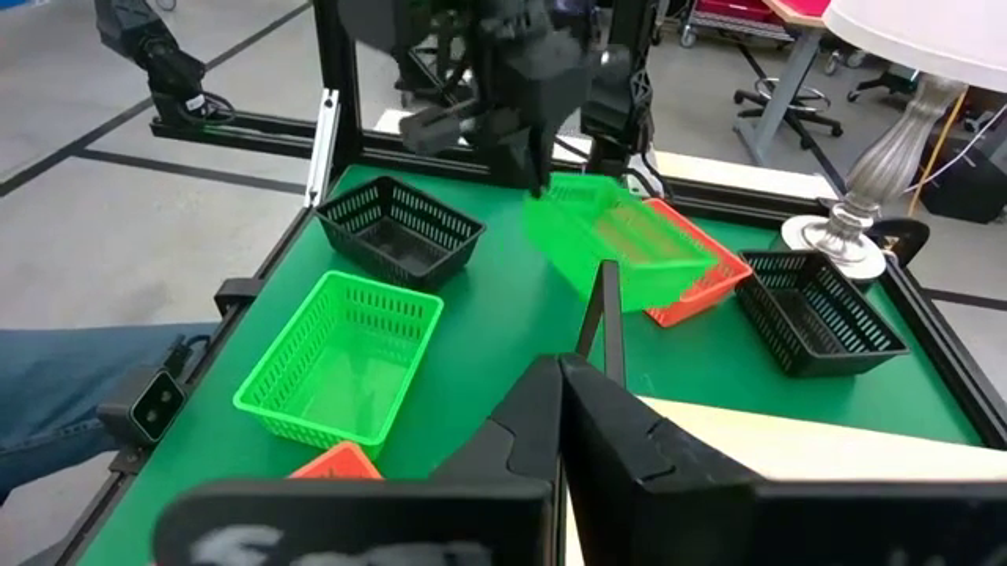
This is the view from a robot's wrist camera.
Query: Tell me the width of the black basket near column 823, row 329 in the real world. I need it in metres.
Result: 0.159 meters
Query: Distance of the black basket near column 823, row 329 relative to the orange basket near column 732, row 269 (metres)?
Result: 0.124 meters
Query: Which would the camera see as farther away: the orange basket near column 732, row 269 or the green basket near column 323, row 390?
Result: The orange basket
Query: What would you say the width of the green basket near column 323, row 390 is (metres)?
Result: 0.116 meters
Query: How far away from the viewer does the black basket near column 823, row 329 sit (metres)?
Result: 0.555 meters
